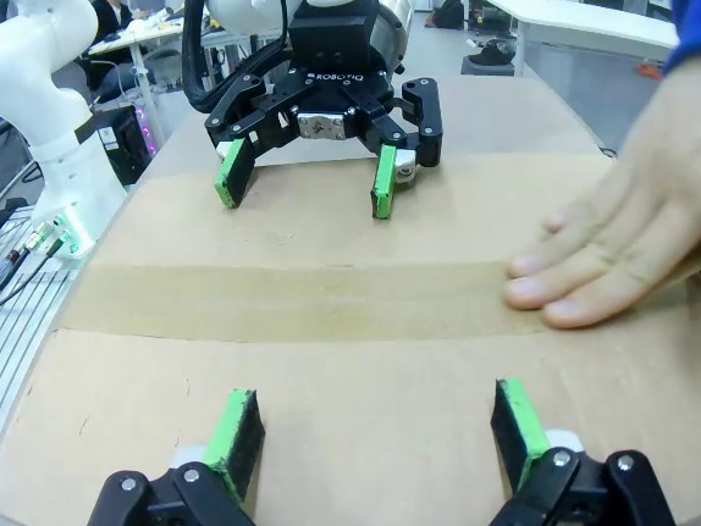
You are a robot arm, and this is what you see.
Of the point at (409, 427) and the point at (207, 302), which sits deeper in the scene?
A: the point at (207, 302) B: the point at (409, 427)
A
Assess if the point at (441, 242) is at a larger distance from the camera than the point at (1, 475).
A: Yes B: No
A
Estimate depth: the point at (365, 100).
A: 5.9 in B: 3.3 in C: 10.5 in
C
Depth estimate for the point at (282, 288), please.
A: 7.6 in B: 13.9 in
A
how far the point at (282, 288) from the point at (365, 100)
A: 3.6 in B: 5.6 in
B
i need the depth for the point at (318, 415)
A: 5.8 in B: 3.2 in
A
